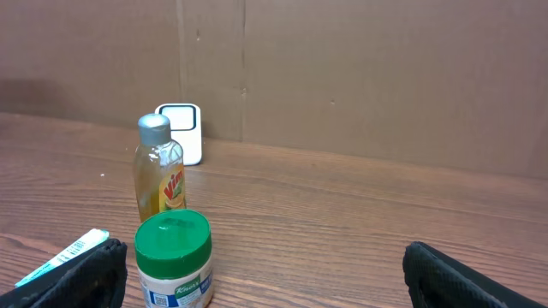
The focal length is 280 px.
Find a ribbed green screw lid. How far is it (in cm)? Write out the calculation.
Position in the image: (174, 233)
Edge pixels: (135, 247), (211, 241)
Size in pixels = √((211 − 135)² + (247 − 241)²) = 76 px
Actual size ≈ 6.2 cm
Depth = focal length × actual size ÷ size in pixels = 280 × 6.2 ÷ 76 = 22.8 cm
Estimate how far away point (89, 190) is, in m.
0.439
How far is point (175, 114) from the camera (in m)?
0.551
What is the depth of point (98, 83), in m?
0.671
